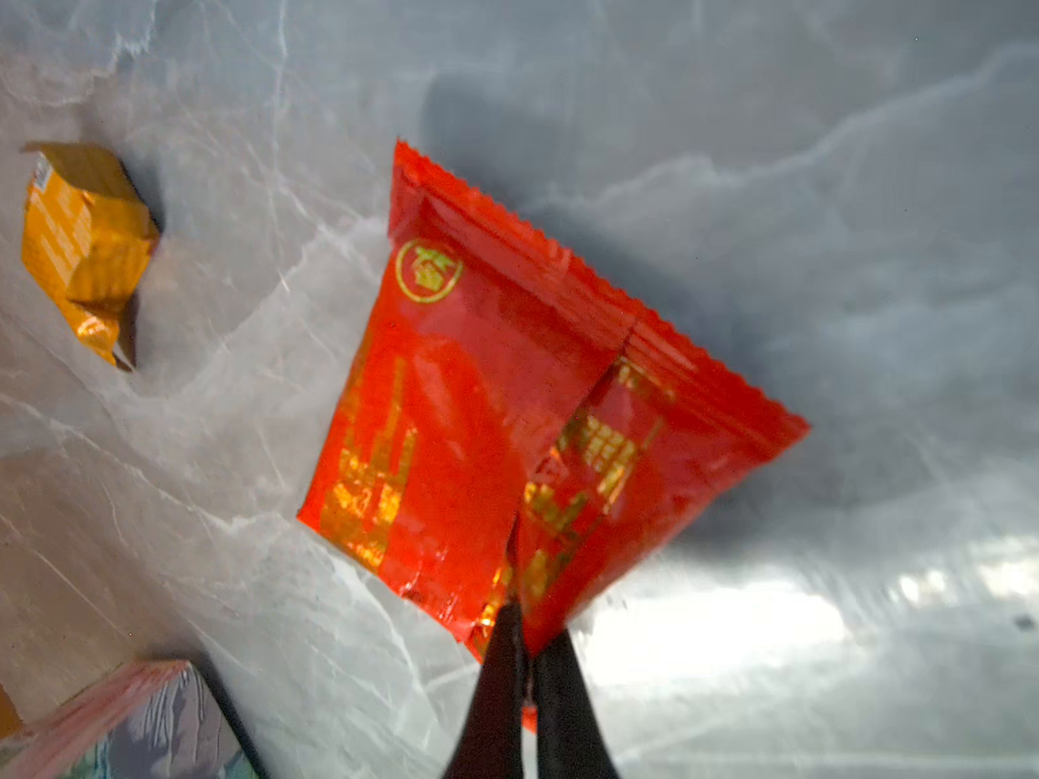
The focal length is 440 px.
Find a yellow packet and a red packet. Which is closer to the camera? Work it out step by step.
Yellow packet: at (81, 241), depth ≈ 14.1 cm
Red packet: at (480, 404), depth ≈ 9.0 cm
Comparison: 9.0 < 14.1
Closer to the camera: red packet
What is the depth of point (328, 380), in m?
0.131
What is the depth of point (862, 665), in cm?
8.5
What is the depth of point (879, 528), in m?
0.077
